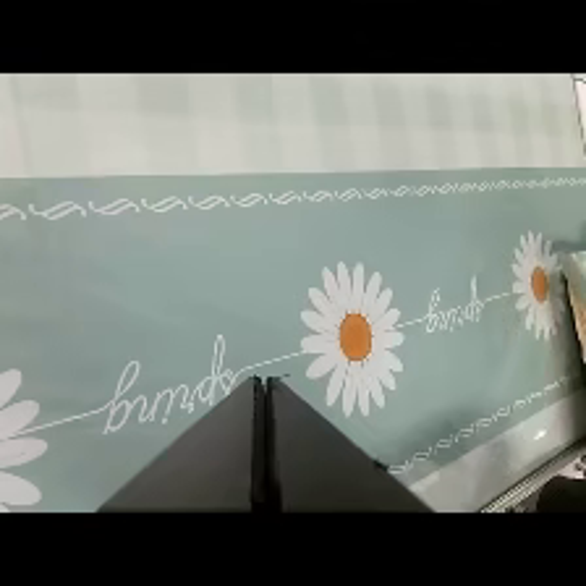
Determine whether the spot at x=443, y=338 or the spot at x=19, y=278 is closer to the camera. Answer in a sentence.

Comparing the spot at x=443, y=338 and the spot at x=19, y=278, the smaller distance from the camera belongs to the spot at x=19, y=278.

Tell me the distance from the viewpoint to the spot at x=417, y=432. Answer in a sentence.

From where the picture was taken, the spot at x=417, y=432 is about 53.1 cm away.

The spot at x=197, y=325 — depth? Answer in a sentence.

Along the camera's viewing axis, the spot at x=197, y=325 is 40.1 cm out.

How far is the spot at x=419, y=446 located from the spot at x=370, y=103? Answer in a sentence.

The real-world distance between the spot at x=419, y=446 and the spot at x=370, y=103 is approximately 29.5 cm.

Which of these two is further from the camera: the spot at x=419, y=446, the spot at x=66, y=194? Answer in a sentence.

Of the spot at x=419, y=446 and the spot at x=66, y=194, the one with the larger depth is the spot at x=419, y=446.

camera to the spot at x=370, y=103 distance pls
Answer in a sentence.

The camera depth at the spot at x=370, y=103 is 53.7 cm.

